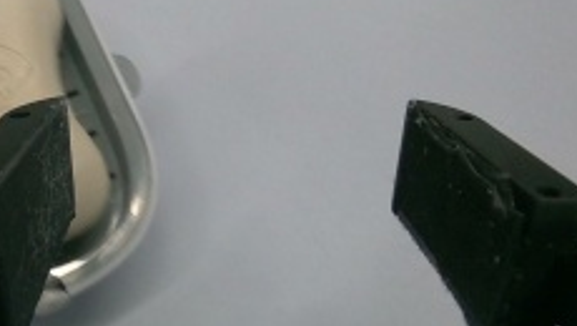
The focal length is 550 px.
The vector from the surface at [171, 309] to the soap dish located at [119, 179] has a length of 55 millimeters.
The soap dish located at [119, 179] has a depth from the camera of 165 millimeters.
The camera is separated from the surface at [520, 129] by 268 millimeters.
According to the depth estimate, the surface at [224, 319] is 195 millimeters from the camera.
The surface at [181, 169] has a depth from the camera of 211 millimeters.
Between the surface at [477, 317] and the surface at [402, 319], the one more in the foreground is the surface at [477, 317].
